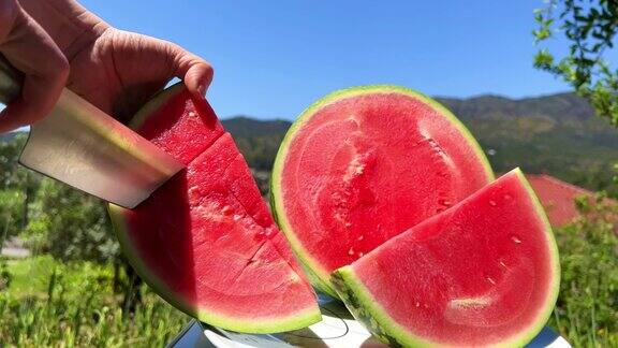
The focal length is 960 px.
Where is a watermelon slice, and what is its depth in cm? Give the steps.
Position in the image: (210, 228)
Opposite edges: (148, 103), (262, 331)
Apparent size = √((262 - 148)² + (331 - 103)²) = 255 px
True size ≈ 19.0 cm
Depth = focal length · true size / apparent size = 960 · 19.0 / 255 = 71.5 cm
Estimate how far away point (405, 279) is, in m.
0.69
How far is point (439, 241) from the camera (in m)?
0.71
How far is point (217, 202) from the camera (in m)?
0.74
